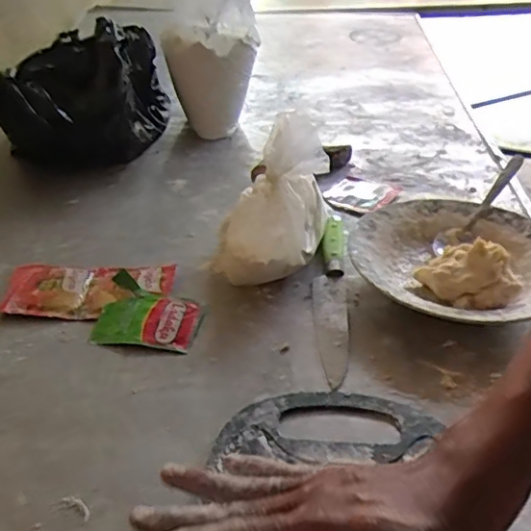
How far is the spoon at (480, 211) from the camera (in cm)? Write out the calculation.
Edges: (523, 161), (432, 255)
Actual size across the view ≈ 14.0 cm
Size in pixels = √((523 - 432)² + (255 - 161)²) = 131 px
Focal length ≈ 600 px
Distance = focal length · actual size / size in pixels = 600 · 14.0 / 131 = 64.1 cm
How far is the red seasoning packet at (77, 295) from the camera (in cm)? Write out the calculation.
Edges: (5, 292), (170, 292)
Actual size across the view ≈ 16.0 cm
Size in pixels = 170 - 5 = 165 px
Distance = focal length · actual size / size in pixels = 600 · 16.0 / 165 = 58.2 cm
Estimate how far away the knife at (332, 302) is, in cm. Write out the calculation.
Edges: (328, 217), (333, 391)
Actual size across the view ≈ 16.6 cm
Size in pixels = √((333 - 328)² + (391 - 217)²) = 174 px
Distance = focal length · actual size / size in pixels = 600 · 16.6 / 174 = 57.2 cm
